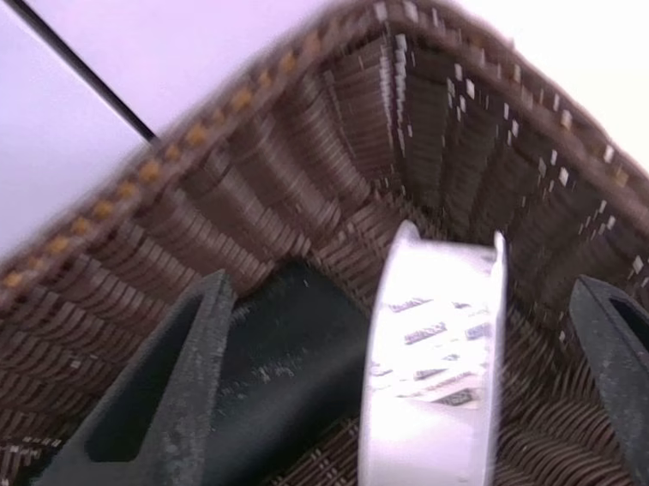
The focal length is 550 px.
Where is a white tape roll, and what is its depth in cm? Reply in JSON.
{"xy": [432, 387], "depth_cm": 16.2}
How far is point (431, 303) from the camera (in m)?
0.167
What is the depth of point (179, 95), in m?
0.192
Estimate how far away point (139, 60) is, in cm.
17.3
